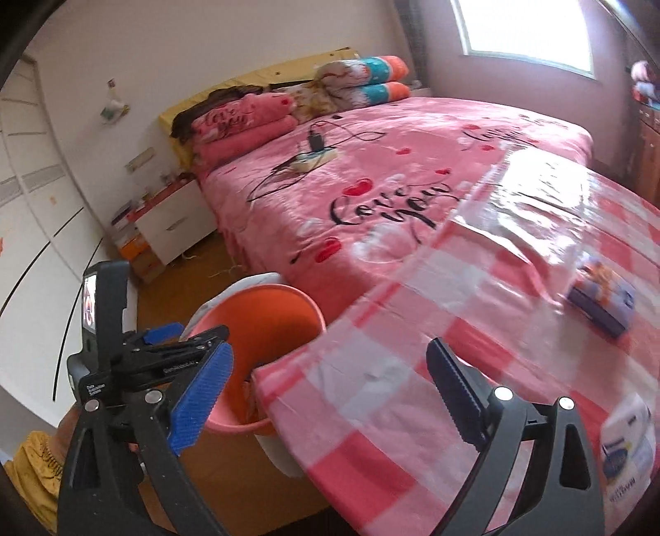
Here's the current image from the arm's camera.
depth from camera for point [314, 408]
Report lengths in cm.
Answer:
15.8
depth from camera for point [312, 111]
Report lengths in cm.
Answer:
151.8
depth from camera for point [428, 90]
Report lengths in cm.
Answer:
199.8
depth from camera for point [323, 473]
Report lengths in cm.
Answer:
12.3
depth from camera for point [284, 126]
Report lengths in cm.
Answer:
136.0
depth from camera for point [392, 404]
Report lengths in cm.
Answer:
14.6
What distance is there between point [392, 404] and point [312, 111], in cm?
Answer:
184.1
